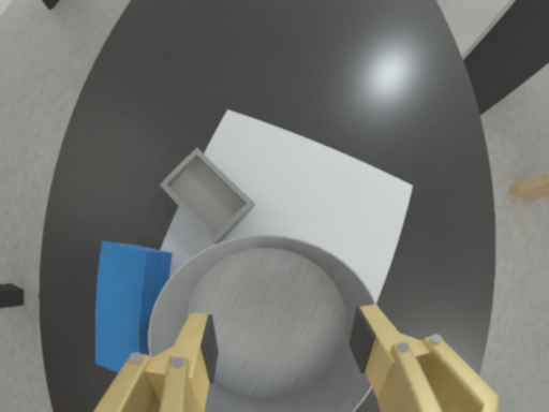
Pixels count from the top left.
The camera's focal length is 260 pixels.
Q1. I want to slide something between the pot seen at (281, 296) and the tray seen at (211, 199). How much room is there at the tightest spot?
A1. approximately 1.2 cm

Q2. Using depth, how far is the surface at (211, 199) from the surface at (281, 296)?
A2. approximately 10.4 cm

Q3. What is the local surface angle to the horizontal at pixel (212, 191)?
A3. approximately 0°

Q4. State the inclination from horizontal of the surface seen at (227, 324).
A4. approximately 0°

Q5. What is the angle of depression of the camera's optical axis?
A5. approximately 79°

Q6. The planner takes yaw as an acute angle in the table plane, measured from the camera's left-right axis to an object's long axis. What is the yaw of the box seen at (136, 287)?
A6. approximately 83°

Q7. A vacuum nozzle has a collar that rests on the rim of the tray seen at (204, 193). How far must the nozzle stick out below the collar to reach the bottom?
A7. approximately 0.8 cm

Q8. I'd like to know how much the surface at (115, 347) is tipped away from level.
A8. approximately 0°

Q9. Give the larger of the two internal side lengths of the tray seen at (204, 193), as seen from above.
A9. approximately 6.4 cm

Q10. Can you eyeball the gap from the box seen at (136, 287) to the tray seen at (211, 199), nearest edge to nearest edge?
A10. approximately 3.5 cm

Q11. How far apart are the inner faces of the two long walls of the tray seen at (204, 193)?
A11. approximately 3.8 cm

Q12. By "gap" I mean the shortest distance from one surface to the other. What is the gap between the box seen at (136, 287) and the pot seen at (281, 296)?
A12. approximately 1.5 cm

